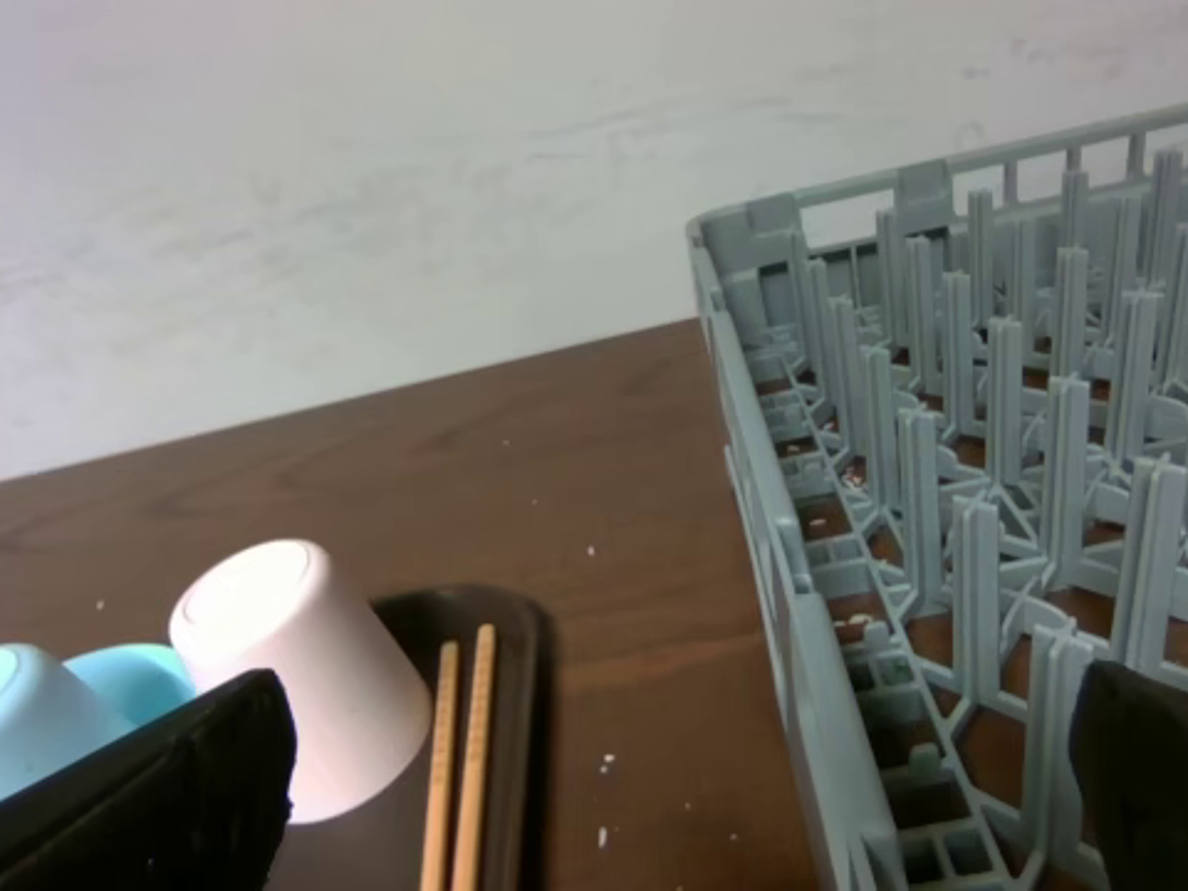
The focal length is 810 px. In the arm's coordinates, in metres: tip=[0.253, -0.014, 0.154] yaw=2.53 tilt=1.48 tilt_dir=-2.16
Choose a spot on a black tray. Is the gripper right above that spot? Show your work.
Black tray: at (350, 852)
Where the gripper would land: below the image
Gap right in the image ≈ -0.150 m
Gap up in the image ≈ 0.102 m
Image right, in the arm's axes = (cos(yaw), sin(yaw)) = (cos(2.53), sin(2.53)) = (-0.819, 0.574)
Image up, in the arm's axes = (-sin(yaw), cos(yaw)) = (-0.574, -0.819)
Move = gap right · image right + gap up · image up = -0.150 · (-0.819, 0.574) + 0.102 · (-0.574, -0.819) = (0.064, -0.170) m
Goal = tip + move = (0.253, -0.014) + (0.064, -0.170) = (0.317, -0.184) m
Length of the move = √(0.064² + (-0.170)²) = 0.182 m
Lined up (within 0.02 m)? 0.182 ≥ 0.02, so no
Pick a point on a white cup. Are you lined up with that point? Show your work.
White cup: at (271, 615)
Where the gripper would land: below the image
Gap right in the image ≈ -0.154 m
Gap up in the image ≈ 0.136 m
Image right, in the arm's axes = (cos(yaw), sin(yaw)) = (cos(2.53), sin(2.53)) = (-0.819, 0.574)
Image up, in the arm's axes = (-sin(yaw), cos(yaw)) = (-0.574, -0.819)
Move = gap right · image right + gap up · image up = -0.154 · (-0.819, 0.574) + 0.136 · (-0.574, -0.819) = (0.048, -0.200) m
Goal = tip + move = (0.253, -0.014) + (0.048, -0.200) = (0.301, -0.214) m
Length of the move = √(0.048² + (-0.200)²) = 0.206 m
Lined up (within 0.02 m)? 0.206 ≥ 0.02, so no
